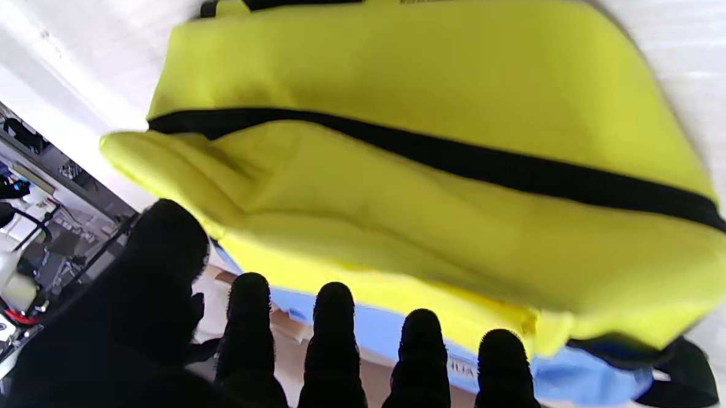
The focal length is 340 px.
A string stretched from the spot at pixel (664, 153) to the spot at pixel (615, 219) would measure 1 inch.
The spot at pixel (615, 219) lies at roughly 5 inches from the camera.
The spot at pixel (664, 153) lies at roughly 4 inches from the camera.
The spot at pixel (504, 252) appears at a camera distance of 5 inches.
